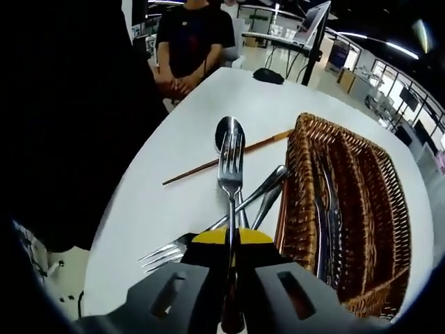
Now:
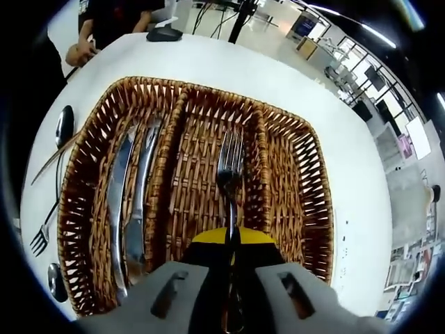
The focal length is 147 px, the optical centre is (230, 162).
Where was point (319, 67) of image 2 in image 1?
[360, 99]
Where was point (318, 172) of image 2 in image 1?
[395, 180]
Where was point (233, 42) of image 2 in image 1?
[306, 84]
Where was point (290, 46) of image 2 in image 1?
[331, 80]
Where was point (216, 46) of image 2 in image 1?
[310, 93]
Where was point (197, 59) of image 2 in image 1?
[309, 105]
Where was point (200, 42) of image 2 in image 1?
[298, 89]
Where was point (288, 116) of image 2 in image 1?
[379, 150]
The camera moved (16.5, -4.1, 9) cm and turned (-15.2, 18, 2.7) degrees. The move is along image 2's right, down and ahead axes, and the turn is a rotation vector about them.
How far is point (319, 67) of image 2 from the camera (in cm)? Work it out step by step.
In image 1: (360, 99)
Lens distortion: too large to triangulate
Estimated depth ≈ 335.6 cm
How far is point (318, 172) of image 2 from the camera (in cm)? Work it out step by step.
In image 1: (395, 180)
Lens distortion: too large to triangulate
Estimated depth ≈ 15.2 cm
